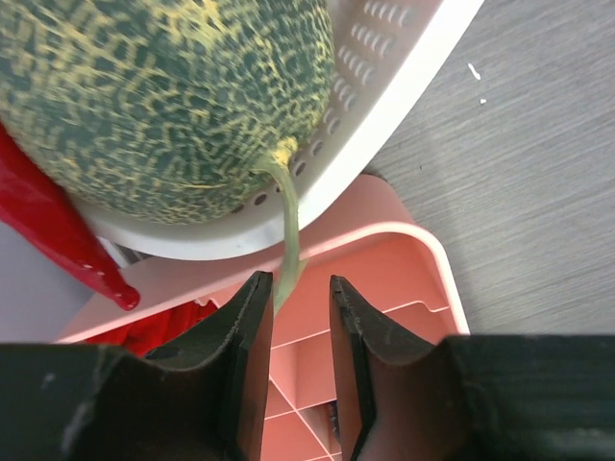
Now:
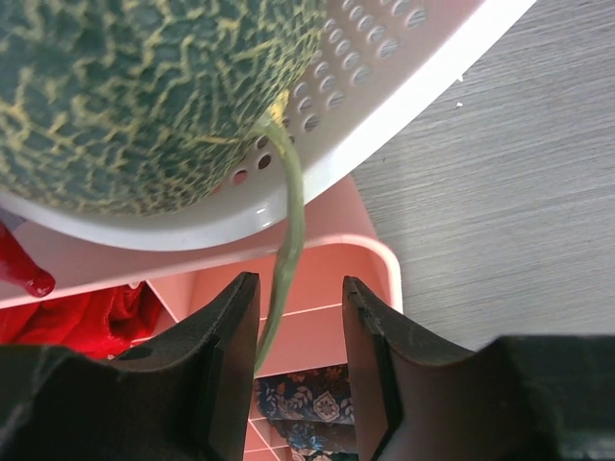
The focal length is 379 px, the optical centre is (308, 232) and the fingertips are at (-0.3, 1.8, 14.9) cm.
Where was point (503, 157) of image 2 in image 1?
[543, 145]
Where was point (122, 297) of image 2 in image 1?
[195, 314]
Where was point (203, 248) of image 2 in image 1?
[257, 251]
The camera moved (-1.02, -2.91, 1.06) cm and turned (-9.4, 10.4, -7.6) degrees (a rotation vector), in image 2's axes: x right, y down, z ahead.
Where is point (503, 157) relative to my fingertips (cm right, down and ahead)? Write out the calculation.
Same point in image 1: (543, 145)
Lens distortion: small
Without the rotation = (543, 145) rotated by (9.4, -10.4, 7.6) degrees = (477, 115)
Parallax in y = 115 − 157 = -42 px
Pixels from centre = 115 − 232 = -117 px
Depth = (focal length × move down − pixels from centre × move ahead) / parallax = (379 × (-2.91) − (-117) × 1.06) / (-42) = (-1102.89 − (-124.02)) / (-42) = -978.87 / (-42) = 23.3 cm
Right of the camera ≈ 12.2 cm
Down from the camera ≈ -4.6 cm
Offset = (right, down, depth) − fingertips = (12.2, -4.6, 23.3) − (-0.3, 1.8, 14.9) = (12.5, -6.4, 8.4) cm
Between the fingers? no
